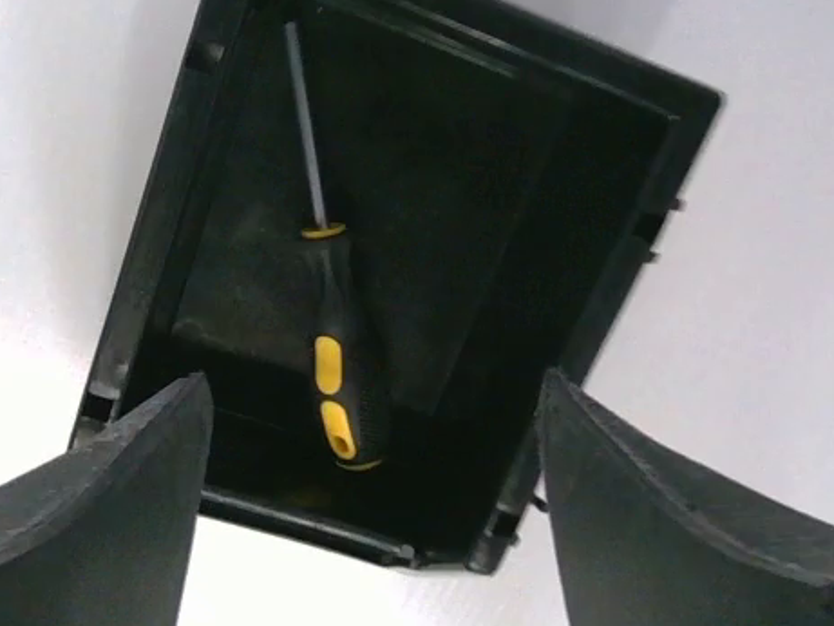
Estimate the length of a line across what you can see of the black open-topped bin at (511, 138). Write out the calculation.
Physical size: about 12.3 cm
Edge pixels: (152, 171), (593, 359)
Size in pixels = sqrt((593 - 152)^2 + (359 - 171)^2) = 479 px
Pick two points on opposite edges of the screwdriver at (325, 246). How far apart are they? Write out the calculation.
Physical size: about 14.1 cm
Edge pixels: (286, 25), (364, 468)
Size in pixels = sqrt((364 - 286)^2 + (468 - 25)^2) = 450 px
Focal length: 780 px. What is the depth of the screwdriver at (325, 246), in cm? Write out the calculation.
Distance = focal length * physical size / size in pixels = 780 * 14.1 / 450 = 24.4 cm
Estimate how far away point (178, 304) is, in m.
0.257
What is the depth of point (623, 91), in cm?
17.4
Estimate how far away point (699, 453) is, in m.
0.297
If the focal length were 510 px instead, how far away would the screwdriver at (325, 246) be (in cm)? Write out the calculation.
Distance = focal length * physical size / size in pixels = 510 * 14.1 / 450 = 16.0 cm
